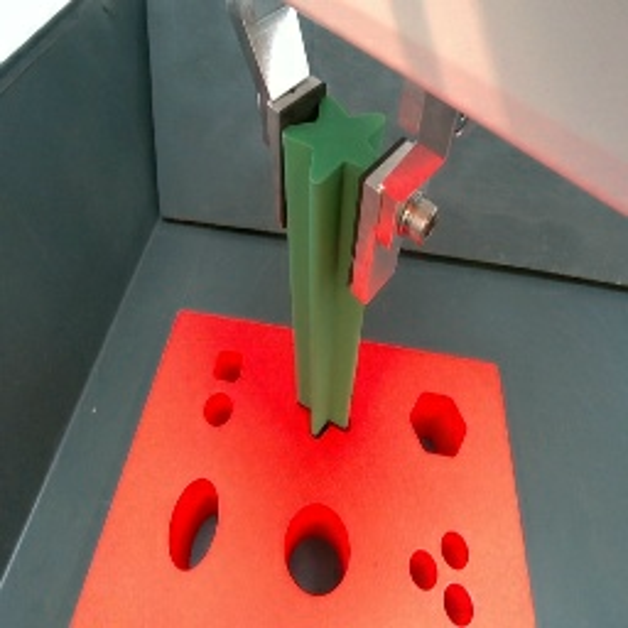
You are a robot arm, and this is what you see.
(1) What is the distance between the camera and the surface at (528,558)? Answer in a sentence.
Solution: The z-distance from the camera to the surface at (528,558) is 24.9 cm.
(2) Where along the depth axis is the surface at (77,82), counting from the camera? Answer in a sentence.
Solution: The depth at the surface at (77,82) is 30.3 cm.
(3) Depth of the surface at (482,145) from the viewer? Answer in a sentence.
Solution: The picture puts the surface at (482,145) at a depth of 35.2 cm.
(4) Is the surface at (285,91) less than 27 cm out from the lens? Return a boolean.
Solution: True
